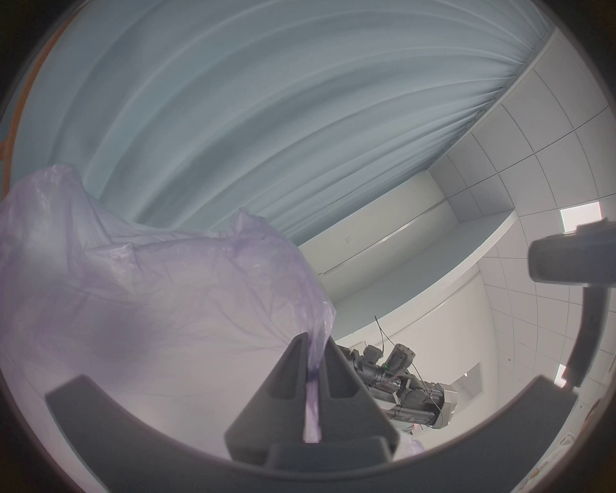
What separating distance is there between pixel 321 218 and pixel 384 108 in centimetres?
118.7

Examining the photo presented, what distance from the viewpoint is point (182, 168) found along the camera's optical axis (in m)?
0.404

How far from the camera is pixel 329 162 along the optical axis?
767 mm

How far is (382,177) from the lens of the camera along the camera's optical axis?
1428 mm

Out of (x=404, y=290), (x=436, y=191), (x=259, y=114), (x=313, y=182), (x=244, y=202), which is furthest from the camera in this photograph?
(x=436, y=191)

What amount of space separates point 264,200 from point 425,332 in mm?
2655

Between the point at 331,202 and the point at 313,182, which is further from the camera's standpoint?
the point at 331,202

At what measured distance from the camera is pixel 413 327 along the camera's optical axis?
195.8 cm

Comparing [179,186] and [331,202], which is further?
[331,202]

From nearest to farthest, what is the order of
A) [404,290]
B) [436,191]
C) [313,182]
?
[313,182] → [404,290] → [436,191]

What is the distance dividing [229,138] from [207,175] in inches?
5.22

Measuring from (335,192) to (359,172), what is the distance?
0.767ft

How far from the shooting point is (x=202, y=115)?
0.252 meters

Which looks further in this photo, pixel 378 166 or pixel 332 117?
pixel 378 166

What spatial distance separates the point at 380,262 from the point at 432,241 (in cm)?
87.0

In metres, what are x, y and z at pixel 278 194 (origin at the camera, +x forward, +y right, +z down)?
(0.818, -0.152, -0.264)

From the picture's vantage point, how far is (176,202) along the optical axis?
1.488ft

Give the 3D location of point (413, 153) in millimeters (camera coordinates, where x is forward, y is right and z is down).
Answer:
(1214, 943, -837)

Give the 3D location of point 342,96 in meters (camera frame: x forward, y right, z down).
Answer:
(0.405, 0.106, -0.470)

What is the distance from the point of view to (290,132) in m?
0.443

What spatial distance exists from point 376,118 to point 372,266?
194.9 cm

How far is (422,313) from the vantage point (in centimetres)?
196.4

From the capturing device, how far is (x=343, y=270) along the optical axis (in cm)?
229.7
